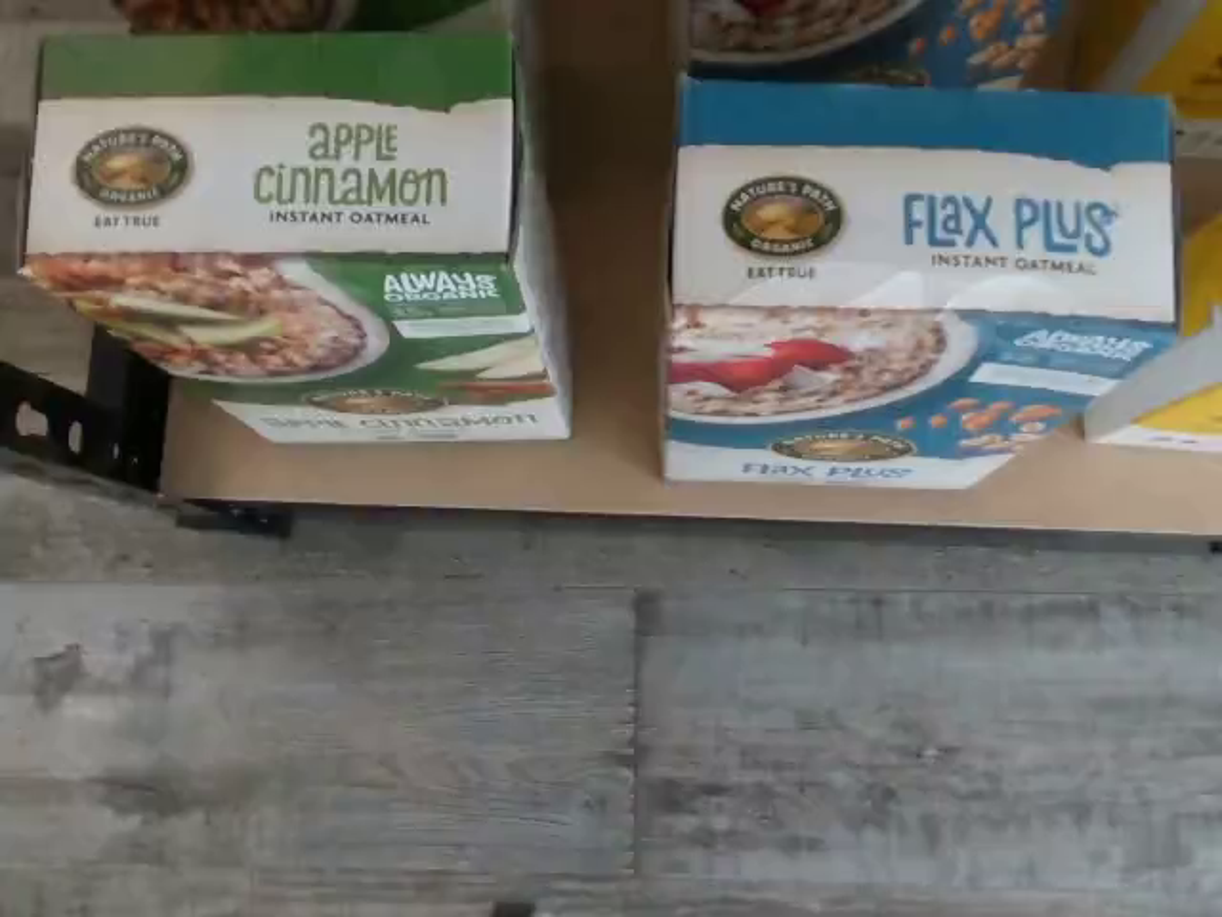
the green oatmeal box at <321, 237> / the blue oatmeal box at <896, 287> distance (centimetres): 14
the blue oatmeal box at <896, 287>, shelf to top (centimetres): 21
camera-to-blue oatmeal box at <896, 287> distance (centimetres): 28
